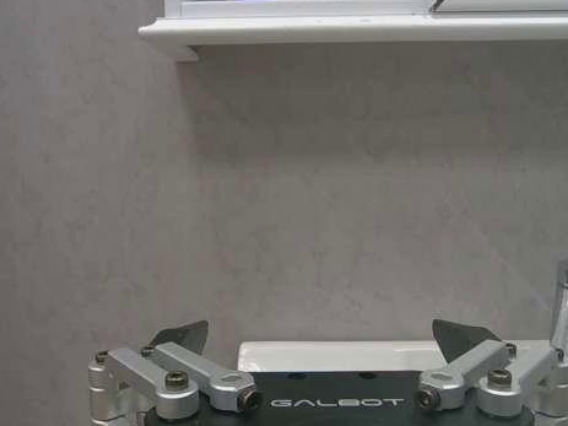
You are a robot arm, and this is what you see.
Q1. What's the straight distance from the surface at (x=14, y=305) over to the surface at (x=176, y=119)? I need it in centimetres. A rough figure will do.
A1. About 34 centimetres, straight-line.

Q2. What is the depth value of the surface at (x=138, y=141)? I need it in centimetres. A rough figure will do.
A2. About 63 centimetres.

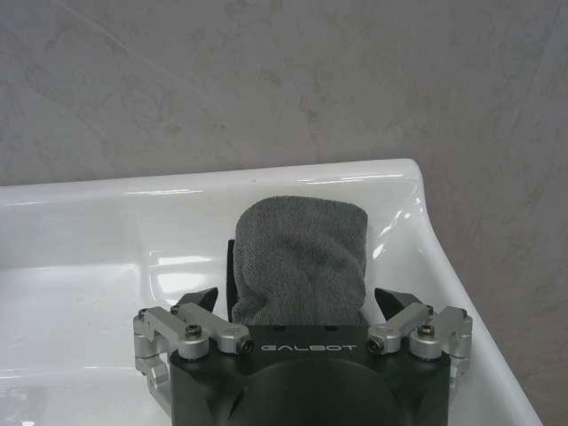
Q3. What's the straight distance from the white washbasin near (x=88, y=231) over to the surface at (x=563, y=348)? I need it in centimetres. A rough figure will do.
A3. About 58 centimetres, straight-line.

Q4. What is the depth value of the surface at (x=532, y=85)? I need it in centimetres. A rough figure will do.
A4. About 25 centimetres.

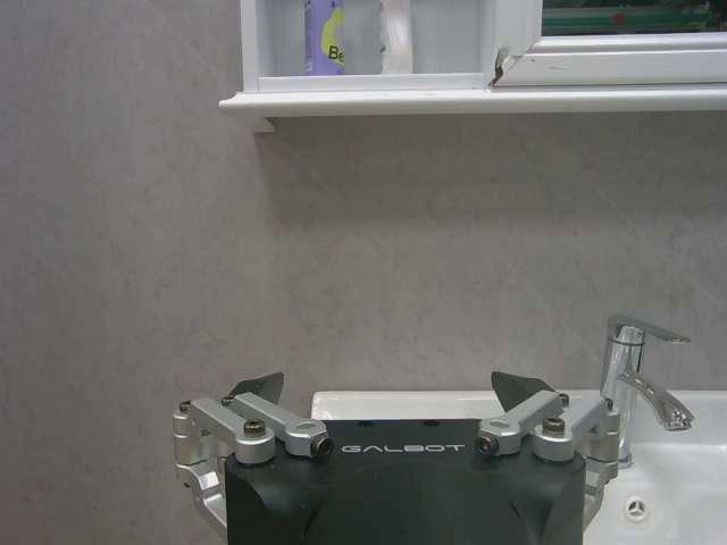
Q5. What's the straight distance from the white bottle near (x=392, y=32) over to the cabinet near (x=376, y=99)? I need it in centimetres. A rough figure will do.
A5. About 12 centimetres, straight-line.

Q6. What is the depth value of the white bottle near (x=392, y=32)? I need it in centimetres. A rough figure will do.
A6. About 54 centimetres.

